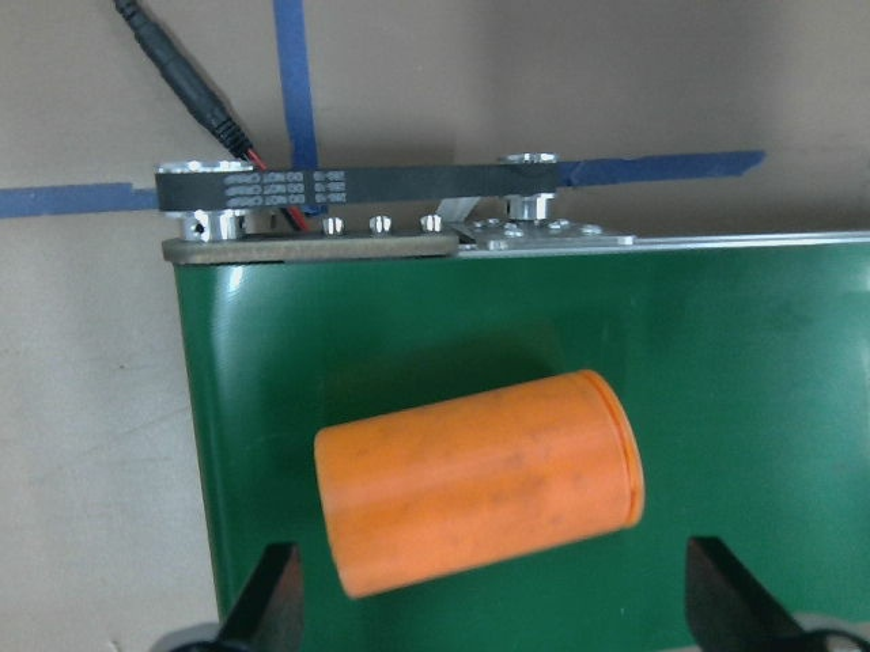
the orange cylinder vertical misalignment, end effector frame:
Up 1.8 centimeters.
